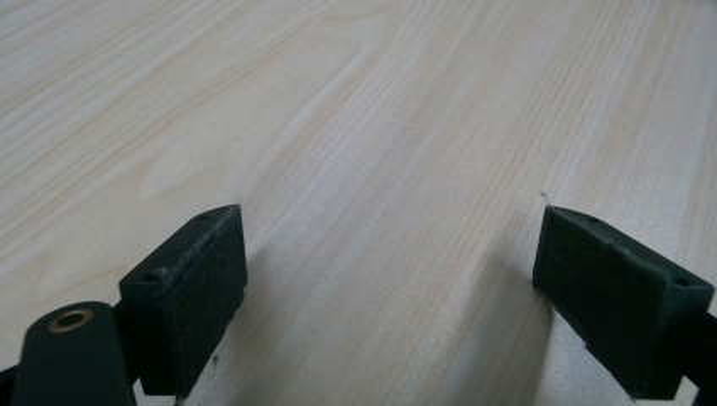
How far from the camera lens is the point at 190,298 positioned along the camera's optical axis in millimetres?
65

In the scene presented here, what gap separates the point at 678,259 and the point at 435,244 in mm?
71

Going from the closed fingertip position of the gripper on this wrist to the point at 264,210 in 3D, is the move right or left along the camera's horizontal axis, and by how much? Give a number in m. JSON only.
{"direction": "left", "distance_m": 0.039}

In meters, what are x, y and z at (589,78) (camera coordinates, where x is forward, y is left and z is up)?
(0.140, -0.089, 0.048)

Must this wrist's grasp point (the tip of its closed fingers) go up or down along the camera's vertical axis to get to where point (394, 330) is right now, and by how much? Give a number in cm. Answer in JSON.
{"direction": "down", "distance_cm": 2.6}

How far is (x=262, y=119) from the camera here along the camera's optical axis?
0.130 meters

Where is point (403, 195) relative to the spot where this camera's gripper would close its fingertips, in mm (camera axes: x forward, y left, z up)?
(3, -4, 10)

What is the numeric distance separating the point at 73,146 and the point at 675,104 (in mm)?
215

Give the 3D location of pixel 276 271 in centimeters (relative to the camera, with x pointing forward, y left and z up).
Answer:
(10.5, 2.3, -1.9)

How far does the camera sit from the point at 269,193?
4.58 inches

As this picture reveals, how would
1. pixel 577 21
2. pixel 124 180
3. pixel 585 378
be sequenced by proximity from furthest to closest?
pixel 577 21
pixel 124 180
pixel 585 378

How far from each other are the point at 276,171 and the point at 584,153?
104 millimetres

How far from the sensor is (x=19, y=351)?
0.084m

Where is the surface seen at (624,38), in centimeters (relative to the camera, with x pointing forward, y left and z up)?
(15.1, -11.0, 6.9)

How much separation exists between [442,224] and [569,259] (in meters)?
0.038

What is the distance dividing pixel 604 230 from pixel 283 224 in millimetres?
82

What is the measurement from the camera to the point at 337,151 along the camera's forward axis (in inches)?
4.88

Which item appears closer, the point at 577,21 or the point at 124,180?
the point at 124,180

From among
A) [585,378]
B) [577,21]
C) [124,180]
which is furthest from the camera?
[577,21]

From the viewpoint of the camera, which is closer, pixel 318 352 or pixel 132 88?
pixel 318 352

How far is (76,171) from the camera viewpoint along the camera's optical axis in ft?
0.393

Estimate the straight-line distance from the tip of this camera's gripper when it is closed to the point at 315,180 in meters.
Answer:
0.028

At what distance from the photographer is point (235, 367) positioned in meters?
0.093

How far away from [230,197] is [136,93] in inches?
2.40

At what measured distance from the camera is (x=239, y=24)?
0.154 metres

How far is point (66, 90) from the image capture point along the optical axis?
0.448ft
